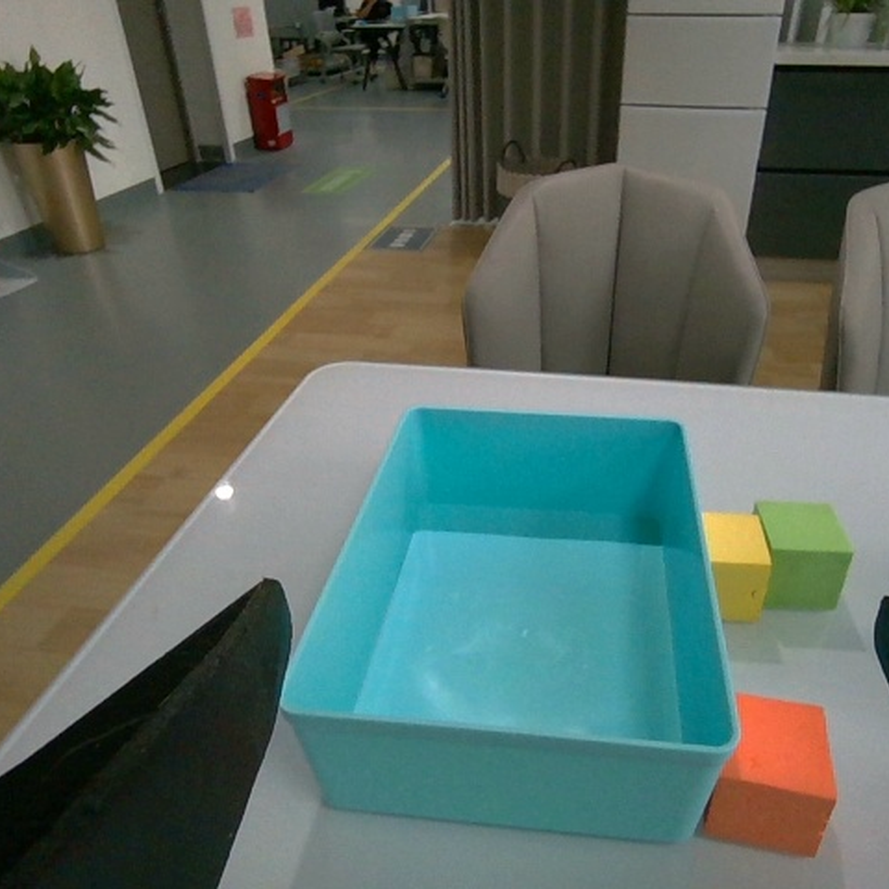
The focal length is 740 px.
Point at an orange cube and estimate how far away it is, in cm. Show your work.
Location: (773, 801)
Opposite edges: (762, 847), (793, 703)
Size in pixels = sqrt((793 - 762)**2 + (847 - 703)**2) = 147 px
Physical size ~ 8.2 cm
Distance = focal length * physical size / size in pixels = 740 * 8.2 / 147 = 41.3 cm
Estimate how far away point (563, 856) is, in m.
0.418
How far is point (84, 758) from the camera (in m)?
0.066
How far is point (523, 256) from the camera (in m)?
1.027
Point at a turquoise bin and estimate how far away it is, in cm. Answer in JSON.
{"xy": [508, 662], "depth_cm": 53.9}
